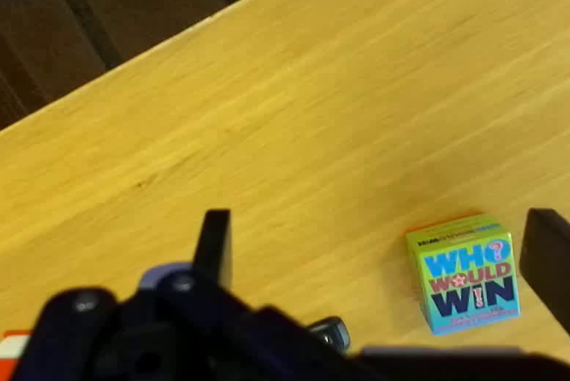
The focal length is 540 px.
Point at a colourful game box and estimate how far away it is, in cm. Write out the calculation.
Location: (461, 249)
Edges: (454, 220), (478, 326)
Span in pixels = √((478 − 454)² + (326 − 220)²) = 109 px
Actual span ≈ 10.4 cm
Depth = focal length × actual span / span in pixels = 540 × 10.4 / 109 = 51.5 cm
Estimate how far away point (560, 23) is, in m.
0.488
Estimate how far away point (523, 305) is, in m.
0.585
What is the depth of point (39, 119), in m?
0.498
